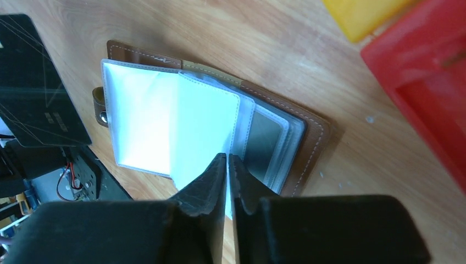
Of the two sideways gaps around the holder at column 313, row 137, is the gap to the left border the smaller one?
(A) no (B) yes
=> A
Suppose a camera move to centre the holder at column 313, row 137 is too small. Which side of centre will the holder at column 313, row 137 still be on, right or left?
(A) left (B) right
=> B
